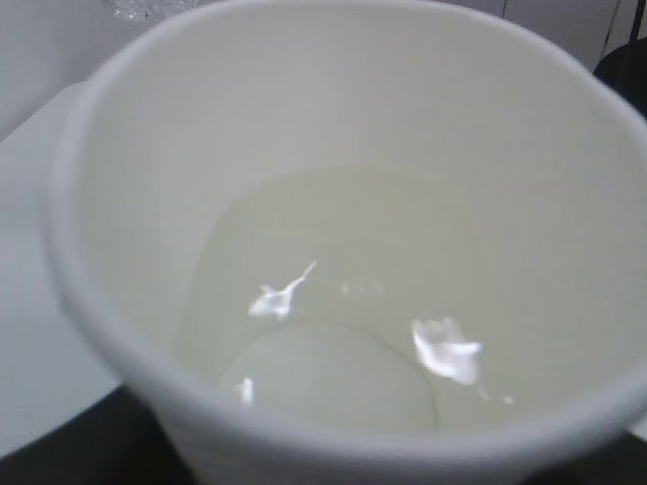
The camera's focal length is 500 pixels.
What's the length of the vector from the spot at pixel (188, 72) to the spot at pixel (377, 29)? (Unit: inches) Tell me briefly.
Somewhere around 1.5 inches.
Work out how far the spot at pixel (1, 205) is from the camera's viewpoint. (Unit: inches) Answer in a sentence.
The spot at pixel (1, 205) sits about 18.0 inches away.
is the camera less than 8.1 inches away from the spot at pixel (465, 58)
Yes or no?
yes
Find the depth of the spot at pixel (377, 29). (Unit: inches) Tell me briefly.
Roughly 4.0 inches from the viewpoint.
